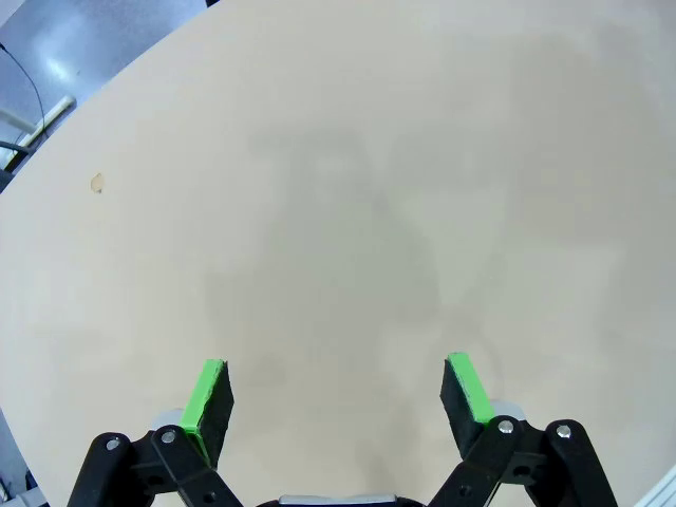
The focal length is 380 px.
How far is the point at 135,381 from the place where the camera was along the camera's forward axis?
0.26m

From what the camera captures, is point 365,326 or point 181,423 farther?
point 365,326

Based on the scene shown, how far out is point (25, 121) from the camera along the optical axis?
1.27 meters

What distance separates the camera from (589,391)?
0.738ft

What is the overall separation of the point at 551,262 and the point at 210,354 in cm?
25.1

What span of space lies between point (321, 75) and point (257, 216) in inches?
4.80

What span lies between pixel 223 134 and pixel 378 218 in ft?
0.45

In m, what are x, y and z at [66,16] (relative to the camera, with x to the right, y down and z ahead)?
(-1.611, -1.454, 1.525)

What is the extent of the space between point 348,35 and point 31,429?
1.566 ft

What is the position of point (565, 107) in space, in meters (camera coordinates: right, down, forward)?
(0.184, -0.123, 0.252)

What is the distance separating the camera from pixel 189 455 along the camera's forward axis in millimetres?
85

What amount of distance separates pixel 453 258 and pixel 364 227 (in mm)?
63

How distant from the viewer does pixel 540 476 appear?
0.281 feet

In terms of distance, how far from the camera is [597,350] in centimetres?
22.8

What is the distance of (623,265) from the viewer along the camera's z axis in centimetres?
23.3

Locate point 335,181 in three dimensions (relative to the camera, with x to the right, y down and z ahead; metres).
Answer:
(0.000, -0.055, 0.264)

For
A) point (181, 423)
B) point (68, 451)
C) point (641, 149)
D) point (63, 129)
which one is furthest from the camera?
point (63, 129)

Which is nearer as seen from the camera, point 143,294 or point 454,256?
point 454,256

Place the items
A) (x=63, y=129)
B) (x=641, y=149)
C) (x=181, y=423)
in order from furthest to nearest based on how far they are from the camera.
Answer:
(x=63, y=129) → (x=641, y=149) → (x=181, y=423)

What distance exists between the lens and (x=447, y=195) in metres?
0.25

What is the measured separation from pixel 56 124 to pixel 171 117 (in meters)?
1.69

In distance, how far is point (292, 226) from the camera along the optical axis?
263 mm
